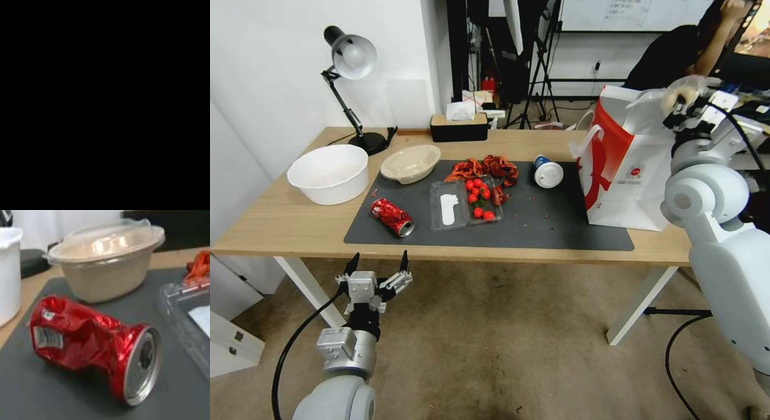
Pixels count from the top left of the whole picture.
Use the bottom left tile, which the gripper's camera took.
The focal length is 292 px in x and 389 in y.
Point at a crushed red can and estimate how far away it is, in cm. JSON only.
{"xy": [96, 345], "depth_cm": 24.3}
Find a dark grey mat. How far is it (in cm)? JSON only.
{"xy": [54, 405], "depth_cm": 25.4}
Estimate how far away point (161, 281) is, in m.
0.494
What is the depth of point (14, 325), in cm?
42.4
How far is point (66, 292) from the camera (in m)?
0.505
